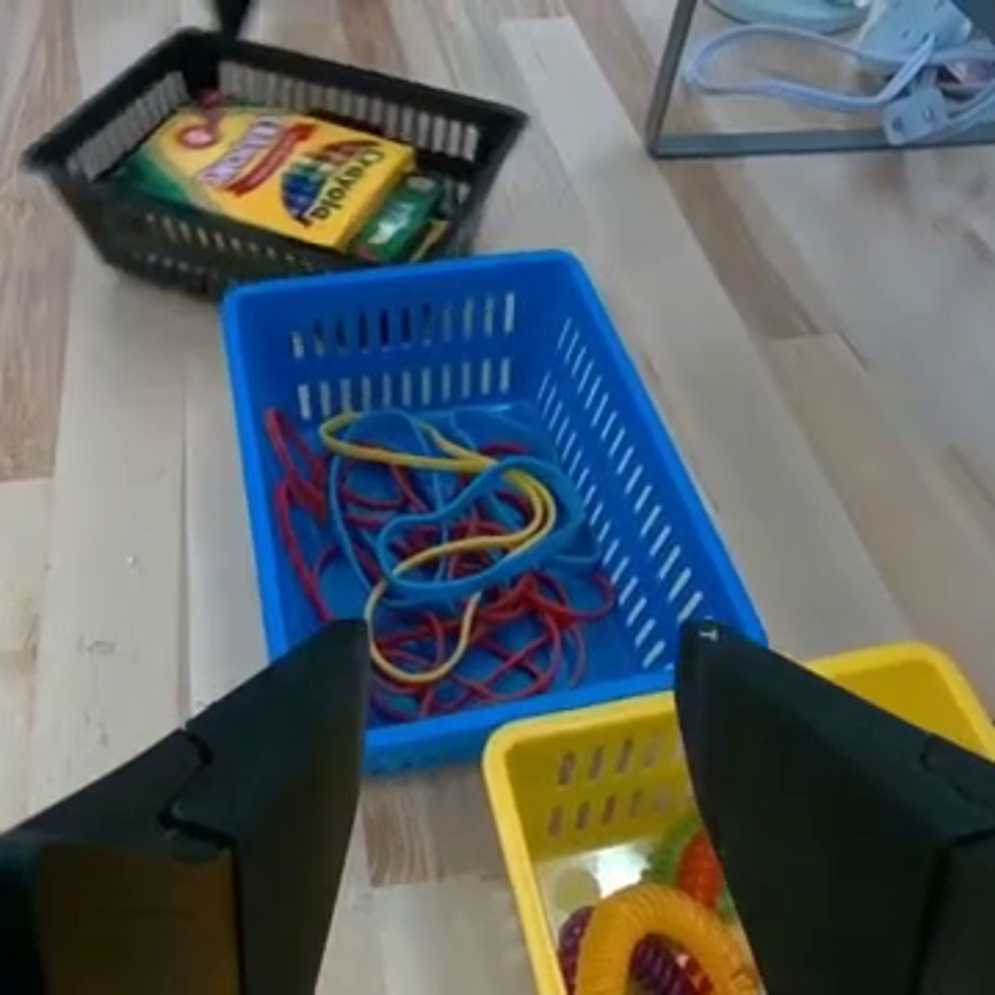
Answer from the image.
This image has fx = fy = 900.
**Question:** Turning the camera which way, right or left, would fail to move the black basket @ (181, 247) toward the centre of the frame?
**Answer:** Right.

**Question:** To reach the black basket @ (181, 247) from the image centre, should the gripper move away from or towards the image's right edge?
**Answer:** Away from.

